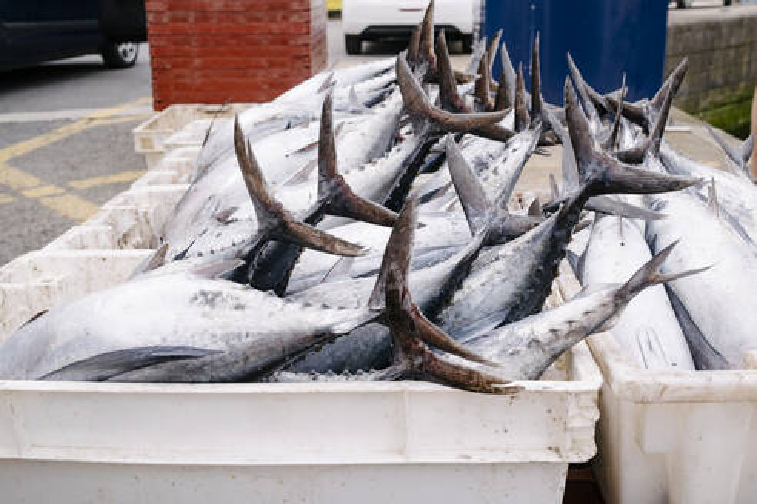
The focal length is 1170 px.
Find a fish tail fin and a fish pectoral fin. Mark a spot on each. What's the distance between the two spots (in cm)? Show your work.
Fish tail fin: pixel (431, 338), depth ~ 152.6 cm
Fish pectoral fin: pixel (125, 361), depth ~ 157.4 cm
Offset across the image ~ 41.3 cm
Depth offset = 157.4 - 152.6 = 4.8 cm
Straight-line distance = sqrt(offset across the image**2 + depth offset**2) = sqrt(41.3**2 + 4.8**2) = 41.6 cm
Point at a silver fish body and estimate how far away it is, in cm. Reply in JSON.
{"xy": [648, 308], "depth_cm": 184.6}
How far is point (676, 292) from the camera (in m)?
1.923
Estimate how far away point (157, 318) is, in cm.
157.5
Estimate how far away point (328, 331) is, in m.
1.551
